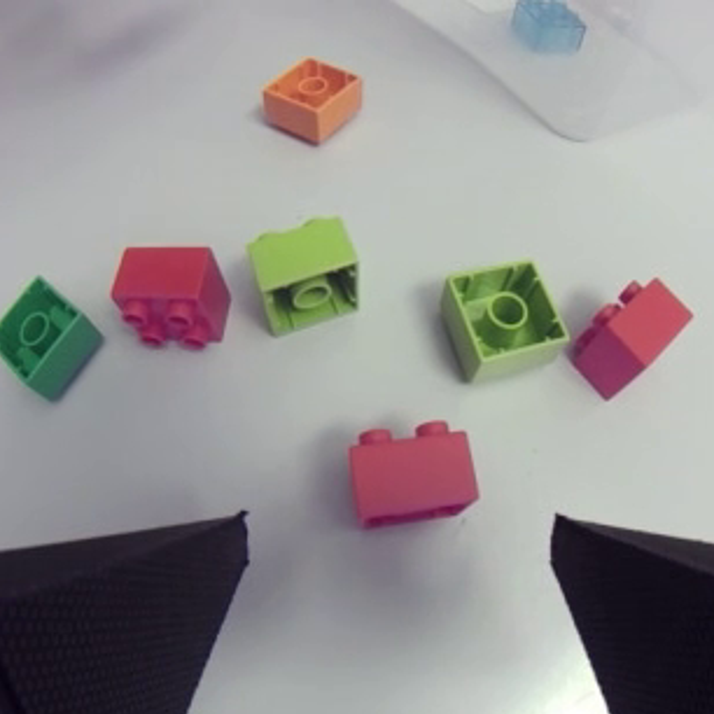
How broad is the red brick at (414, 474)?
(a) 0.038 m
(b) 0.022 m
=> b
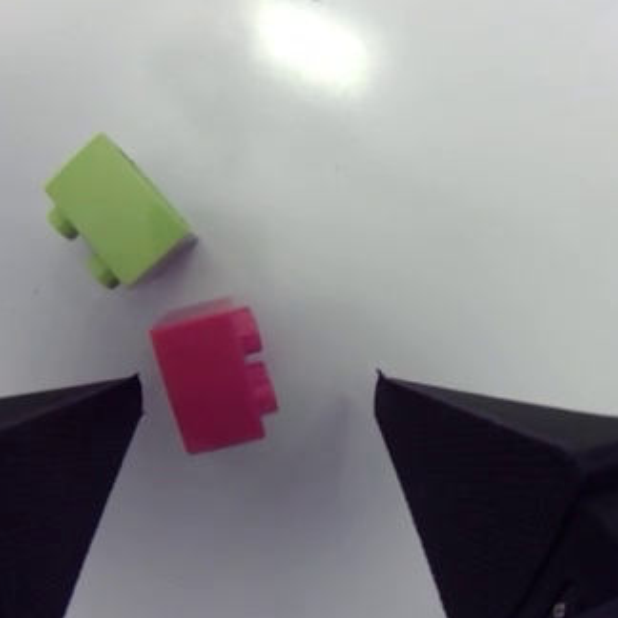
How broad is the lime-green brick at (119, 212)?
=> 0.020 m
